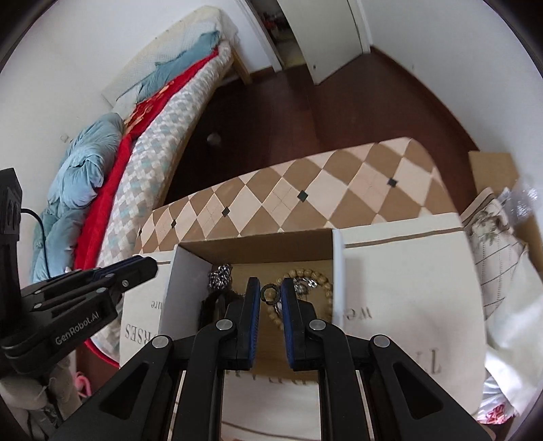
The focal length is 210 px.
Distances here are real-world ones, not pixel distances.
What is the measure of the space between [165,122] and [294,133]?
654mm

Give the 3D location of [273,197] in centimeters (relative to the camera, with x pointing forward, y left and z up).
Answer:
(29.1, -0.5, 4.6)

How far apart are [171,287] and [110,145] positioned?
78.4 cm

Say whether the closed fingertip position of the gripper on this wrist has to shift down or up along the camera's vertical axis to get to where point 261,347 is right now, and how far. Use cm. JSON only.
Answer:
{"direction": "down", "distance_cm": 9.3}

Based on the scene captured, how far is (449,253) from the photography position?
16.6cm

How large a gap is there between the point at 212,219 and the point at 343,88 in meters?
1.307

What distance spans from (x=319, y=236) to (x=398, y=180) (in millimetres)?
148

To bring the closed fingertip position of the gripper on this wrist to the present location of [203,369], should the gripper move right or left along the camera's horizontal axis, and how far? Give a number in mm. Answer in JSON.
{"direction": "left", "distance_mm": 21}

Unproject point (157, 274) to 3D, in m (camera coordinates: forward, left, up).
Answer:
(0.324, 0.196, -0.077)

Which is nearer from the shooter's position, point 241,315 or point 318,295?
point 241,315

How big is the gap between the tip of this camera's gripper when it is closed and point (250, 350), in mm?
65

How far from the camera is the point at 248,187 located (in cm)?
31.9

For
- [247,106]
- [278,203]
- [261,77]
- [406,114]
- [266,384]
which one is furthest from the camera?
[261,77]

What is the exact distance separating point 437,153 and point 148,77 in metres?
2.310

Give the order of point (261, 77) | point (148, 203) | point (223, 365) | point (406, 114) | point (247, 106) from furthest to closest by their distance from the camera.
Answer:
point (261, 77)
point (247, 106)
point (406, 114)
point (148, 203)
point (223, 365)

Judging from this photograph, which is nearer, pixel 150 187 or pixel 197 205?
pixel 197 205

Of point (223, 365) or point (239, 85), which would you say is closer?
point (223, 365)

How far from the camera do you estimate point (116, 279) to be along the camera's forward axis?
11.4cm

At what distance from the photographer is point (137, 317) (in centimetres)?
30.4

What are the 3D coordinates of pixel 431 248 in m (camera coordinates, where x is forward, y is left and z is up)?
(0.178, -0.177, -0.019)

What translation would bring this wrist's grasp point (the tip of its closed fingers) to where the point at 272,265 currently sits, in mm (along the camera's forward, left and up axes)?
(118, -1, -4)

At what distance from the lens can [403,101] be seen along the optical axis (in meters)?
0.840

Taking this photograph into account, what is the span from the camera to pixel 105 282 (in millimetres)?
104

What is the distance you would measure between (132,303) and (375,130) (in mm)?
1112

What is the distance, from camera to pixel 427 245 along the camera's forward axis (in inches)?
7.17

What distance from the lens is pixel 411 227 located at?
0.197 meters

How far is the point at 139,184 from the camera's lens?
1.695 feet
